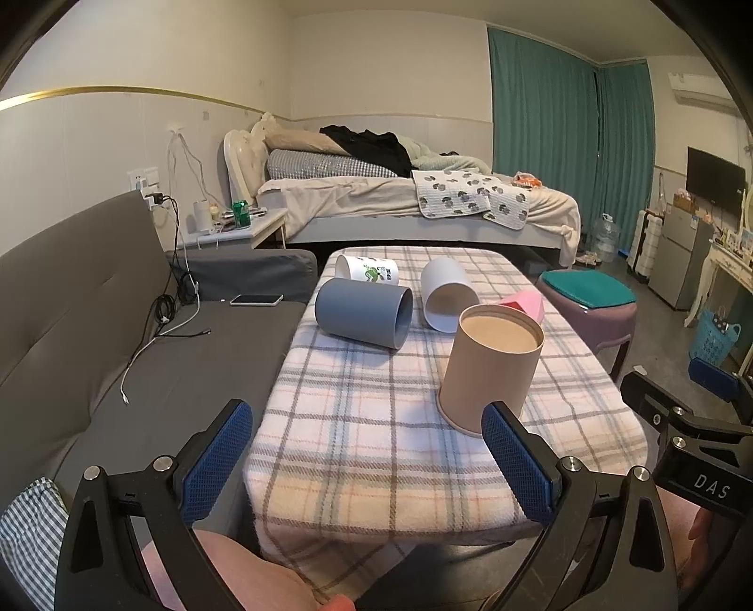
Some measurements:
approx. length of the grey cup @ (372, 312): 118 mm.
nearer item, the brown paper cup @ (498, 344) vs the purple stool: The brown paper cup.
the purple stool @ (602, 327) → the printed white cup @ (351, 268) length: 561 mm.
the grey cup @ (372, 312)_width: 66 mm.
